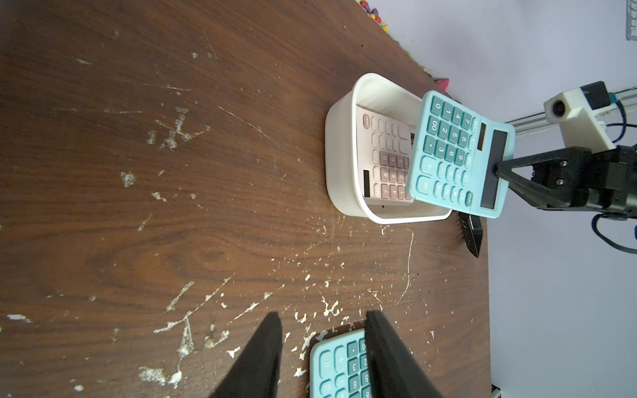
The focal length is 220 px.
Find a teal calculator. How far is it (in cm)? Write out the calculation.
Position in the image: (463, 143)
Endpoints: (450, 208), (472, 111)
Span in pixels = sqrt((472 - 450)**2 + (208 - 111)**2) = 99 px
Real span ~ 11.5 cm
Distance = focal length * real span / span in pixels = 220 * 11.5 / 99 = 25.6 cm
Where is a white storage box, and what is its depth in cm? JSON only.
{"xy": [377, 94], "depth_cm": 28.9}
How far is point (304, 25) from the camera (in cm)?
28.2
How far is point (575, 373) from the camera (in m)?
0.53
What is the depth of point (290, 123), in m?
0.26
